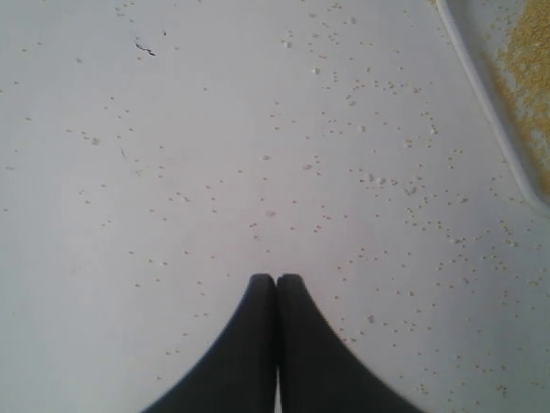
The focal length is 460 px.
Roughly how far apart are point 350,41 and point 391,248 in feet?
0.472

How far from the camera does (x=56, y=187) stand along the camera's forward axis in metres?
0.291

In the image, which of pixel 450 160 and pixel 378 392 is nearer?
pixel 378 392

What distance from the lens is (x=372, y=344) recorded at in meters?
0.305

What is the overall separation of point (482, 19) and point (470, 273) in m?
0.175

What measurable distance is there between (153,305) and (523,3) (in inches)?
12.81

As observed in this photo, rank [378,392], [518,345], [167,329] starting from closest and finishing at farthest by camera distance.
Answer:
[378,392] < [167,329] < [518,345]

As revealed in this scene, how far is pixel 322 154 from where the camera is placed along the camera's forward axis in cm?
30.7

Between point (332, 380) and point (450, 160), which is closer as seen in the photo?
point (332, 380)

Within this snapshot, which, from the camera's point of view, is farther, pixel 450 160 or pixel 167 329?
pixel 450 160

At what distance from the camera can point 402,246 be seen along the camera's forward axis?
30.9 cm

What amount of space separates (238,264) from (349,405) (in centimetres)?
23.7

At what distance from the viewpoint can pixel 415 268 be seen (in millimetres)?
310

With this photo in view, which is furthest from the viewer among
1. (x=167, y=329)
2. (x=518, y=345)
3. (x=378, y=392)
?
(x=518, y=345)

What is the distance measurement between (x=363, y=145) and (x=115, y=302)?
0.191 metres

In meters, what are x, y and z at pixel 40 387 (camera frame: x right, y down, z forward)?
(-0.144, 0.111, 0.286)

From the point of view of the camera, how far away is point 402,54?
314mm

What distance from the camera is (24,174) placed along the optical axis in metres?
0.289

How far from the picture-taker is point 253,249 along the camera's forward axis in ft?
0.986

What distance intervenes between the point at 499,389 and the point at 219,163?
237 millimetres

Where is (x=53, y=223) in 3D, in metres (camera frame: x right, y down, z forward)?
(-0.140, 0.010, 0.290)

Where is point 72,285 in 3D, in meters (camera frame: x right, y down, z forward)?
(-0.127, 0.049, 0.289)

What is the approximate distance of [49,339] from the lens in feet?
0.942
